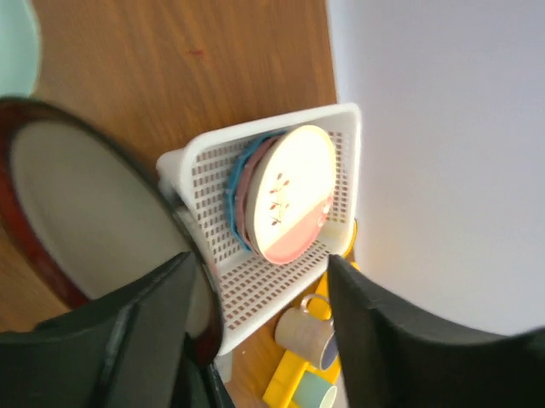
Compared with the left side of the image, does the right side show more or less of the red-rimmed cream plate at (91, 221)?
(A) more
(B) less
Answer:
(B)
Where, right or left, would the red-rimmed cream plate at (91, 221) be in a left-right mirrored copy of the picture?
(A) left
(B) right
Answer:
(B)
